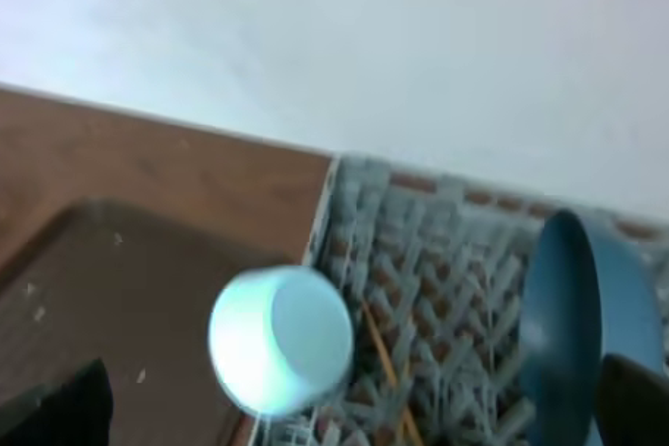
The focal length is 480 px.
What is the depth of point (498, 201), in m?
0.57
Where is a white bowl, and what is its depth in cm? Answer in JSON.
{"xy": [279, 320], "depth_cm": 34.0}
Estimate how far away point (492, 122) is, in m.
0.64
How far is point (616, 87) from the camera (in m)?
0.58
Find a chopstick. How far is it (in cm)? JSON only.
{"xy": [371, 320], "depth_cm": 51.0}
